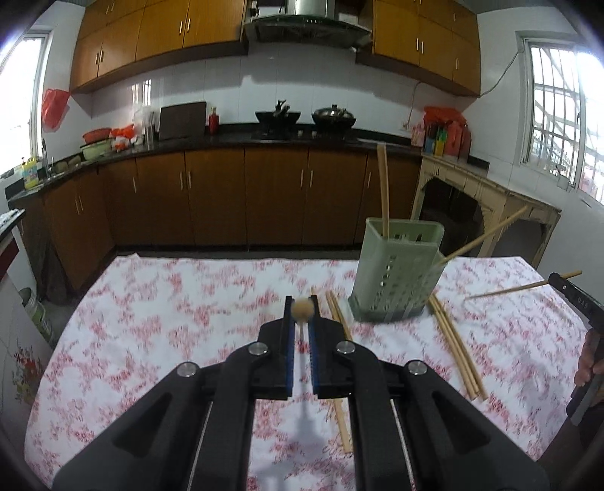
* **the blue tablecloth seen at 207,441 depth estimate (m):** not in frame
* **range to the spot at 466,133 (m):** 1.474
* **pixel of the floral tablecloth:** 170,321
